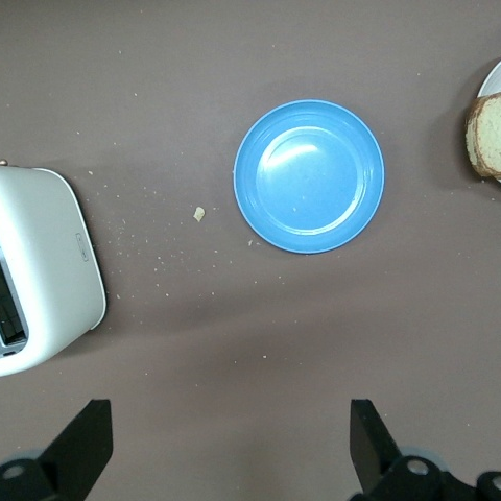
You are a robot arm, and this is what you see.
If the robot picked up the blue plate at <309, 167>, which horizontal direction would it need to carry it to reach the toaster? left
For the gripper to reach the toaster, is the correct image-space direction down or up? up
